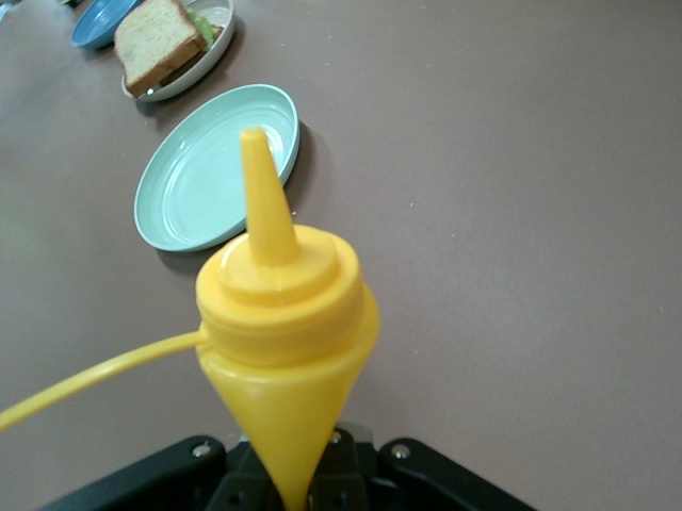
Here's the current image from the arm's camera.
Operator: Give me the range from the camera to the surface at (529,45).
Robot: 331 mm.
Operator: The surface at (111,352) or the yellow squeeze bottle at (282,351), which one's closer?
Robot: The yellow squeeze bottle at (282,351).
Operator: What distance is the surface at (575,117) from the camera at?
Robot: 283 mm.
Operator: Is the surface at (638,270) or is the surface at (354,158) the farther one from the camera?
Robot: The surface at (354,158).
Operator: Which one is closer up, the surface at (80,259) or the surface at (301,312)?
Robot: The surface at (301,312).
